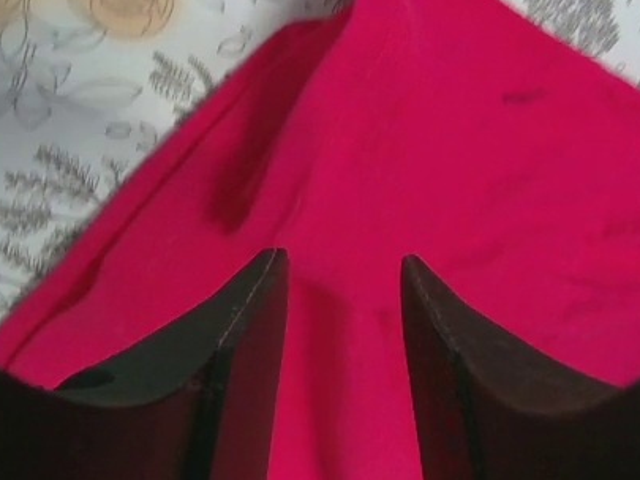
The approach depth from the fingertips to the red cloth seen at column 417, row 123 is about 8.5 cm.
